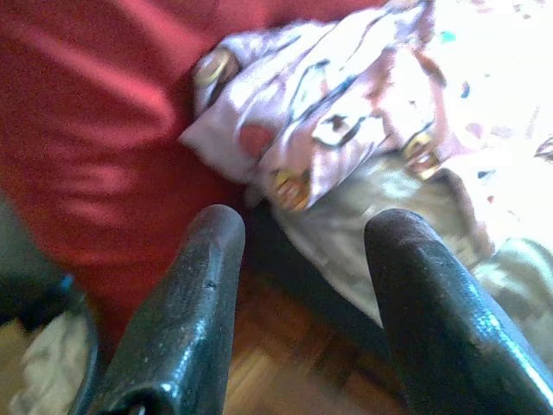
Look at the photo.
What distance is there between the spot at pixel (279, 178) and the spot at pixel (323, 173)? Report lengths in inches.

3.2 in

For this image, determine the depth of the spot at pixel (189, 58). Report lengths in inches.

19.1 in

Given 40 in, is the spot at pixel (323, 173) nearer the camera than that?

yes

closer one? the spot at pixel (345, 275) / the spot at pixel (22, 36)

the spot at pixel (22, 36)

Can you tell me whether the spot at pixel (279, 178) or the spot at pixel (301, 259) is closer to the camera?

the spot at pixel (279, 178)

what's the real distance the spot at pixel (189, 58) to the spot at pixel (301, 259)
Report lengths in inches.

16.5 in

Estimate the camera's range to the spot at pixel (301, 165). Report lengths in inches.

20.2 in

